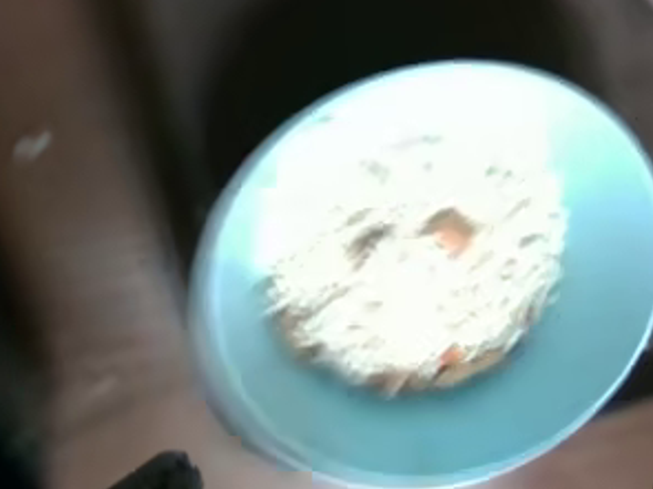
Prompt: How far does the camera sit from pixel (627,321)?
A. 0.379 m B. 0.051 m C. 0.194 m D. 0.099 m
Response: C

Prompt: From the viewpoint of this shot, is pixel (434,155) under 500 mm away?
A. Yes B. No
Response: A

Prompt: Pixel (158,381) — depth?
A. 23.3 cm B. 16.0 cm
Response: A

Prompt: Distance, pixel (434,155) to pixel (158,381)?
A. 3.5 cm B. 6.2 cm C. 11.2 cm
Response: C

